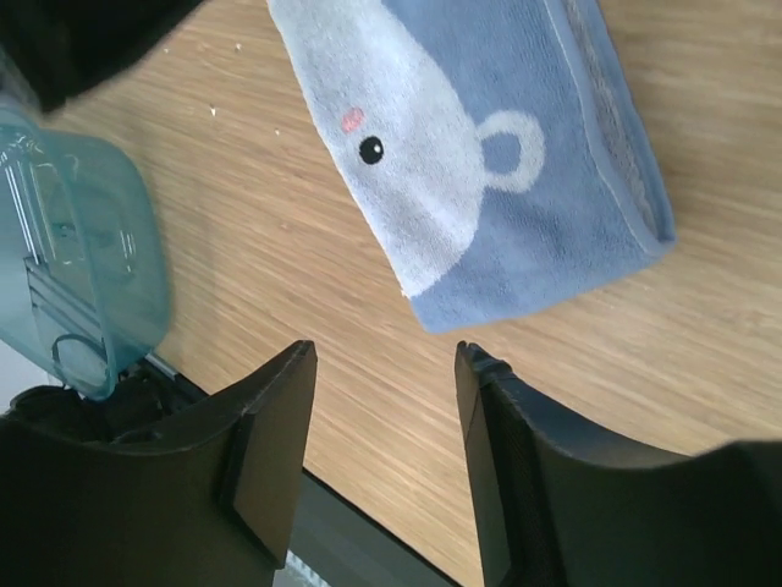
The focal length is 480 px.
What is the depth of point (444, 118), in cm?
22.3
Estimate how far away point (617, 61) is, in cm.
18.7
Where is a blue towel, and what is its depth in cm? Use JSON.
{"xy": [479, 125], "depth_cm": 21.5}
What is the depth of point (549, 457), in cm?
6.6
